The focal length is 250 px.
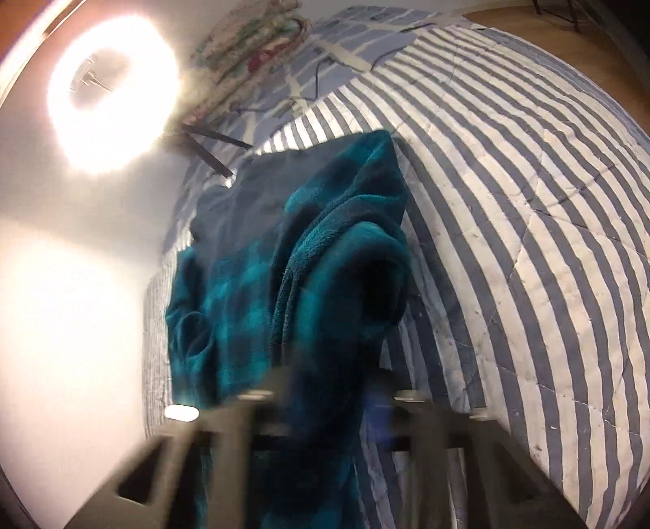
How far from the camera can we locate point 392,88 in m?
0.258

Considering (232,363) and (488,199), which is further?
(232,363)

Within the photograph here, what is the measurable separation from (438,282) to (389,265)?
2.64 inches

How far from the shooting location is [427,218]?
7.19 inches

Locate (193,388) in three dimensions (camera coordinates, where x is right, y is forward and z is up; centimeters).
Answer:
(-16.2, 26.1, -13.3)

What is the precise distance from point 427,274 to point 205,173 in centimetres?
70.2

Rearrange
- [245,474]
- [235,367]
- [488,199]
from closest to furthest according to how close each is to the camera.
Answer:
1. [245,474]
2. [488,199]
3. [235,367]

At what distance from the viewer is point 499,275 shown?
0.137 m

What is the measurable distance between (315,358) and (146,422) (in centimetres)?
59.6

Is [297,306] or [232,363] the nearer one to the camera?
[297,306]

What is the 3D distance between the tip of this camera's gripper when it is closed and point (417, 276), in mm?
92

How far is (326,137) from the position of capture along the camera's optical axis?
300mm

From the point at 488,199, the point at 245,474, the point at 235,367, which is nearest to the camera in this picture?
the point at 245,474

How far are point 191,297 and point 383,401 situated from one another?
1.067 feet

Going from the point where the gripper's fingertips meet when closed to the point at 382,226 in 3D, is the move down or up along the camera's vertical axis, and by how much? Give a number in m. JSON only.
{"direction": "up", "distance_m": 0.067}

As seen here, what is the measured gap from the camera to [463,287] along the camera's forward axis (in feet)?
0.493

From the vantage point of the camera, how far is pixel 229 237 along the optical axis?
13.14 inches

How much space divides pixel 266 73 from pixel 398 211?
3.180 ft

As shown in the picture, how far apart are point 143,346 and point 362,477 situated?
0.633 metres

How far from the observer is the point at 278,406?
78mm

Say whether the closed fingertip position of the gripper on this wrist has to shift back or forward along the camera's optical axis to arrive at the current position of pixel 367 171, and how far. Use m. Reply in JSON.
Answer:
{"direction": "forward", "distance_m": 0.052}

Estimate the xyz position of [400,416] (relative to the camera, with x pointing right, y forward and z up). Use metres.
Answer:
(0.026, 0.072, -0.045)

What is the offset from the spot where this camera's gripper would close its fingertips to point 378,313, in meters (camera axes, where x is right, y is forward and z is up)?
(0.028, 0.002, 0.019)

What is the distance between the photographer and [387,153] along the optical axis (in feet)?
0.648

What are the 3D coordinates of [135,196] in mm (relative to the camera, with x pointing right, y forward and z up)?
(-677, 676, 306)

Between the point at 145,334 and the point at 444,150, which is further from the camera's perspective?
the point at 145,334

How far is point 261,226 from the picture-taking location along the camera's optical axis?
301 millimetres
